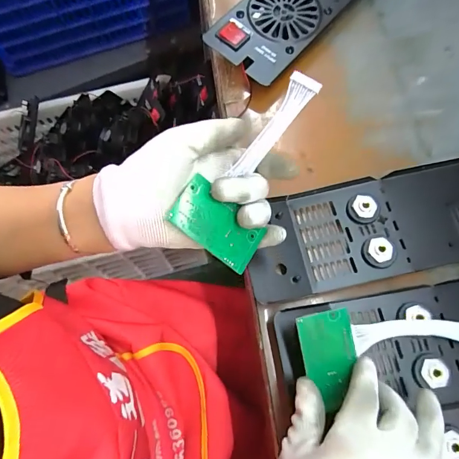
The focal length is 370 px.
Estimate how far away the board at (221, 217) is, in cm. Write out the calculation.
Opposite edges: (314, 80), (202, 247)
Real size ≈ 16.1 cm
Size in the image = sqrt((314 - 202)^2 + (247 - 80)^2) = 201 px
Distance = focal length * real size / size in the image = 370 * 16.1 / 201 = 29.6 cm
